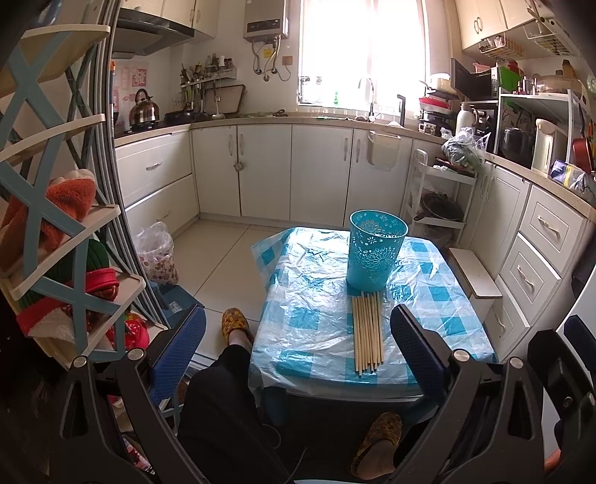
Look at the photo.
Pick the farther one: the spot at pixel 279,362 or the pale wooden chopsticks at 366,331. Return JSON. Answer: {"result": "pale wooden chopsticks at 366,331"}
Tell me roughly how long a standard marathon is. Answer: About 42 kilometres
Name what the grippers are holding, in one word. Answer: Nothing
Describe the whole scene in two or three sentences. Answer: This is a kitchen with white cabinets along the walls and a bright window at the back. A low table with a blue and white checked cover holds a teal perforated basket and a row of thin wooden sticks. Black grippers with blue pads reach in from the bottom, and a person's legs and patterned slippers are visible below.
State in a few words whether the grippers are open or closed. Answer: They are open
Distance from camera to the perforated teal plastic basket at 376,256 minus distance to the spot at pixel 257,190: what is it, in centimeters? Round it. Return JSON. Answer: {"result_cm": -109}
